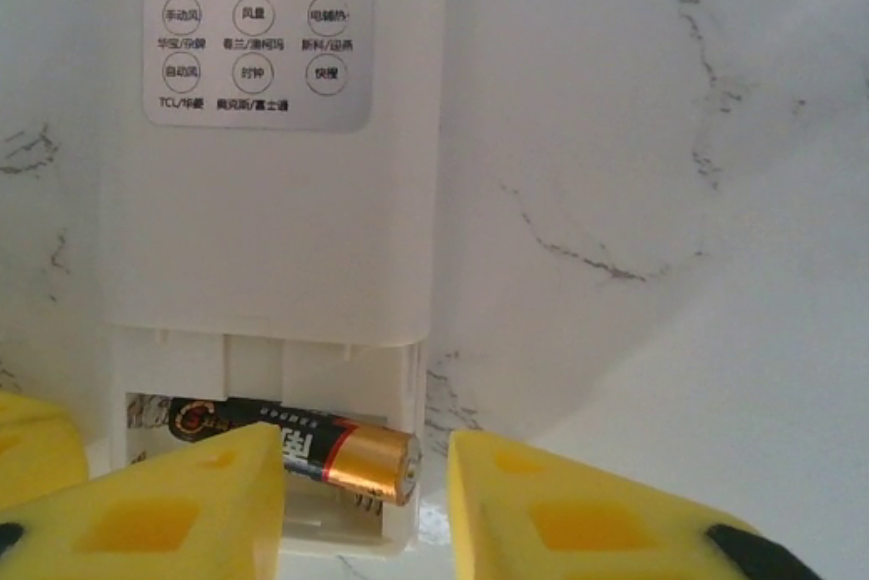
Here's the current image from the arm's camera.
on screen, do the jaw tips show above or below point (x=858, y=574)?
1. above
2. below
1. above
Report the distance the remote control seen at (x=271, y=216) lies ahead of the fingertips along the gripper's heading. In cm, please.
2.1 cm
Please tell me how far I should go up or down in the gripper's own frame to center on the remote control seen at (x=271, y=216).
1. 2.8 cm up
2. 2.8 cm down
1. 2.8 cm up
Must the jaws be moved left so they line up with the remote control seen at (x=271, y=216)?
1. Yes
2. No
1. Yes
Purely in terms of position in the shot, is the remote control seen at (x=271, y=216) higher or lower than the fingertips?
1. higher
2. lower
1. higher
